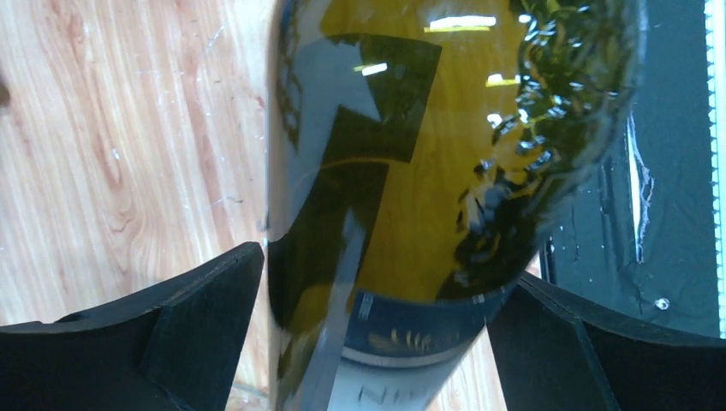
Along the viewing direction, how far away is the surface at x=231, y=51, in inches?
~12.0 in
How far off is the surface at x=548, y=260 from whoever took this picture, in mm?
~299 mm
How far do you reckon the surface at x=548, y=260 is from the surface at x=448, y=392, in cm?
~14.6 cm
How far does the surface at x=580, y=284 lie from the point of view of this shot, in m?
~0.297 m
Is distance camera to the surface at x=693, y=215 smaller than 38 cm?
yes
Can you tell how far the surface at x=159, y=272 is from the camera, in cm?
~34.4 cm
